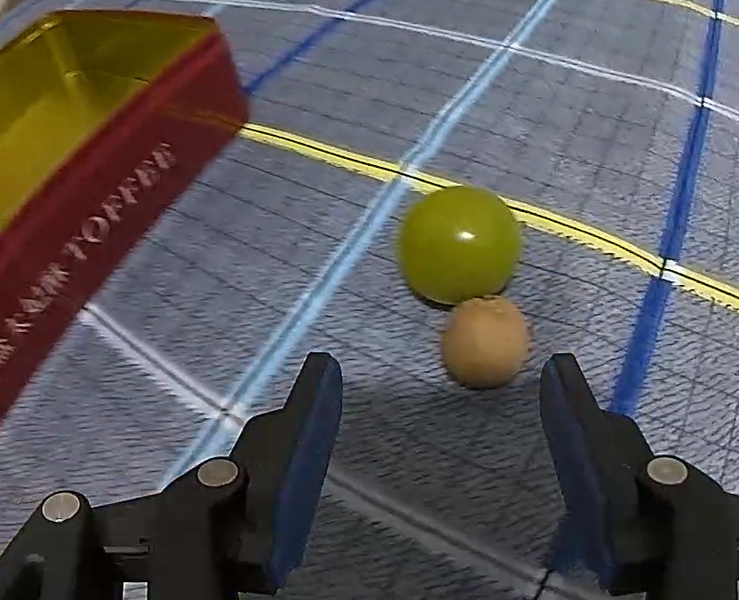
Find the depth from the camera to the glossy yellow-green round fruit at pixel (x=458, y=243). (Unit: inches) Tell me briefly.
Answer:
5.8 inches.
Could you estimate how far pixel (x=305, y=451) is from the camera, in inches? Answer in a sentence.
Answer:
I'd estimate 3.6 inches.
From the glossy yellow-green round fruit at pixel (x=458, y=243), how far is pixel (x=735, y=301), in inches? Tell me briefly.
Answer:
Roughly 3.8 inches.
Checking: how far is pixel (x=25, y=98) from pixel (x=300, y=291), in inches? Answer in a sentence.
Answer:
It comes to 10.0 inches.
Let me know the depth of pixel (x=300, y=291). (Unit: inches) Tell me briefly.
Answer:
Approximately 7.2 inches.
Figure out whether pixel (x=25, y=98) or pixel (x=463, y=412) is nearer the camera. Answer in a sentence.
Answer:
Pixel (x=463, y=412) is nearer.
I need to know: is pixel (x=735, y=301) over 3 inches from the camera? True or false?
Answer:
true
